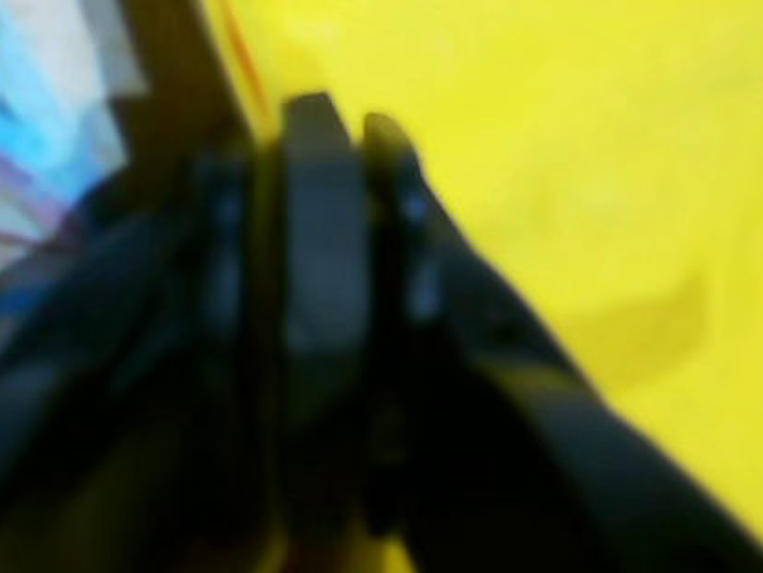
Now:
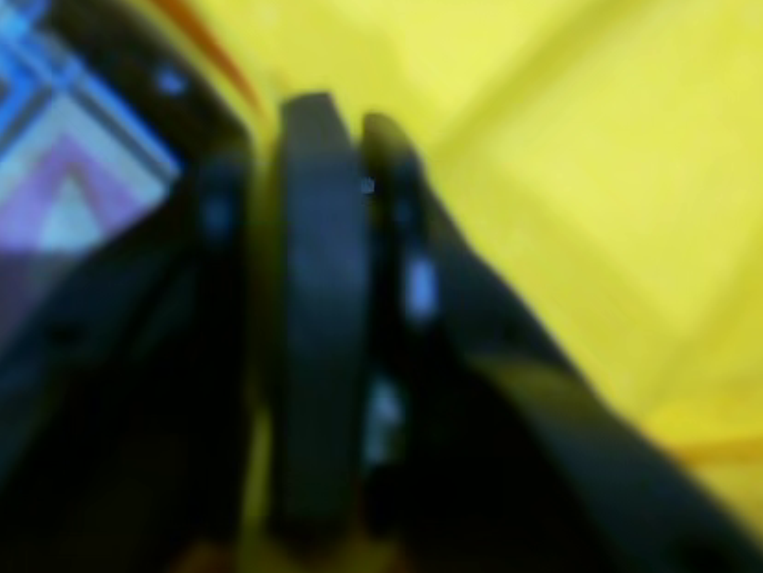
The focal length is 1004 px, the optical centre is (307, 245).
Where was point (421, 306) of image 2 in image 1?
on the gripper
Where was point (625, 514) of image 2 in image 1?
on the gripper
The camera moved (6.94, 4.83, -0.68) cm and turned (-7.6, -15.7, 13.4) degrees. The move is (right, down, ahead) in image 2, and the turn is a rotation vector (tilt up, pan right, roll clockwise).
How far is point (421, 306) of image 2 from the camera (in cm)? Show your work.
In image 1: it moves with the camera, so can't triangulate
Depth by eye ≈ 9.2 cm
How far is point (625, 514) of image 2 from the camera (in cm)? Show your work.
In image 1: it moves with the camera, so can't triangulate
Depth by eye ≈ 6.8 cm
